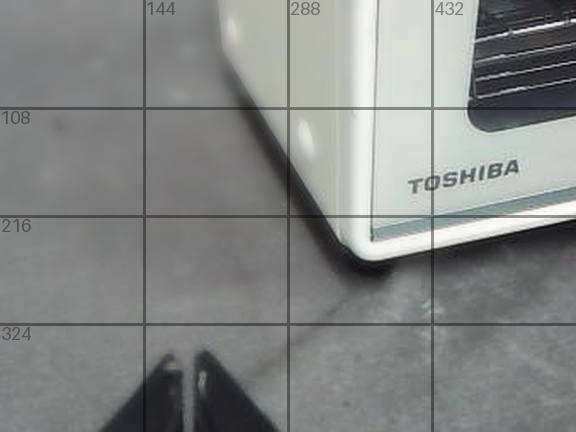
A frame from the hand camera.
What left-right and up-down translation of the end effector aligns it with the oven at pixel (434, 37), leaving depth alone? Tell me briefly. Approximately 0.076m right and 0.032m up.
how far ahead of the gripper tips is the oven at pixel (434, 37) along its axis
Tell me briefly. Close to 0.127m.
